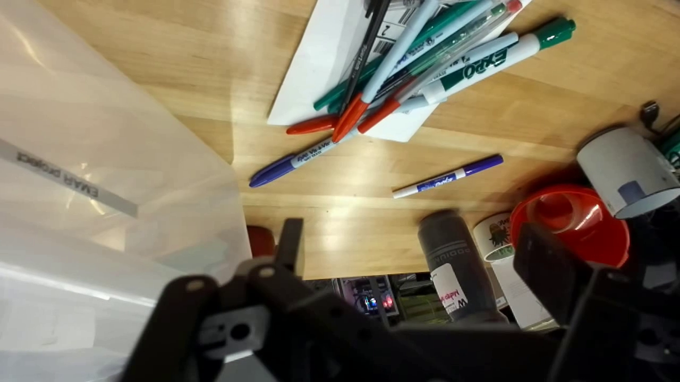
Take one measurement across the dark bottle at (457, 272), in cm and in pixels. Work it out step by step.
Actual size ≈ 7.7 cm
Opposite edges: (433, 283), (483, 262)
Size in pixels = √((483 − 433)² + (283 − 262)²) = 54 px
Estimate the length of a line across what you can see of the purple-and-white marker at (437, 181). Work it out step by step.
Actual size ≈ 14.1 cm
Opposite edges: (393, 197), (502, 158)
Size in pixels = √((502 − 393)² + (197 − 158)²) = 116 px
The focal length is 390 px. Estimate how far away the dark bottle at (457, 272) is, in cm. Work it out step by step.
Depth = focal length × actual size / size in pixels = 390 × 7.7 / 54 = 55.6 cm
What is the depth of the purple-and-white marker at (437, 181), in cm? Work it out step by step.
Depth = focal length × actual size / size in pixels = 390 × 14.1 / 116 = 47.4 cm
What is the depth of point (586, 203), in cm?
55.2
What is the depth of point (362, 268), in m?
0.758
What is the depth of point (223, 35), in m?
0.252
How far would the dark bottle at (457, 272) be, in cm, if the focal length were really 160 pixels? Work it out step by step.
Depth = focal length × actual size / size in pixels = 160 × 7.7 / 54 = 22.8 cm
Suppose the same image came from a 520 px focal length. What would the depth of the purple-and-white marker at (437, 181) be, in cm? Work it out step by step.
Depth = focal length × actual size / size in pixels = 520 × 14.1 / 116 = 63.2 cm
